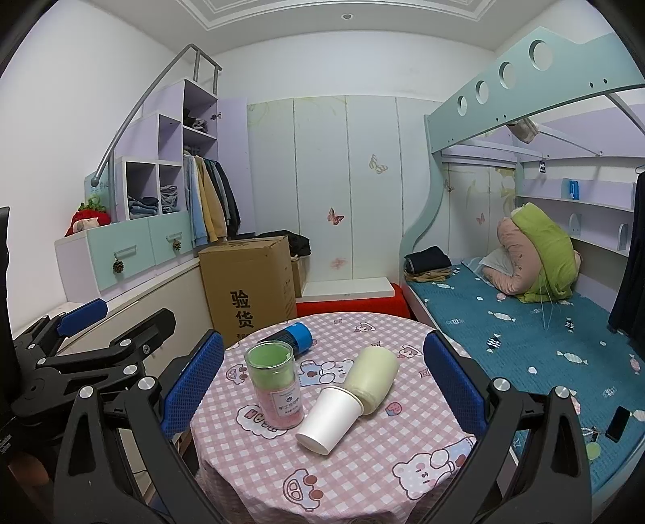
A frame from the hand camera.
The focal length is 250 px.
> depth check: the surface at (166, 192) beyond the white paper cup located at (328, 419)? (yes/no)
Yes.
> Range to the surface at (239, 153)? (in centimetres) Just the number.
164.4
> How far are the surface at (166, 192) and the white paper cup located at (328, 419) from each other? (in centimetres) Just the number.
136.1
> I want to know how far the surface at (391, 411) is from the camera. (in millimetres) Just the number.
333
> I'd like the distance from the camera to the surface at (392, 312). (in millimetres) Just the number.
1549
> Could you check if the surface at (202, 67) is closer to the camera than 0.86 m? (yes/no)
No.
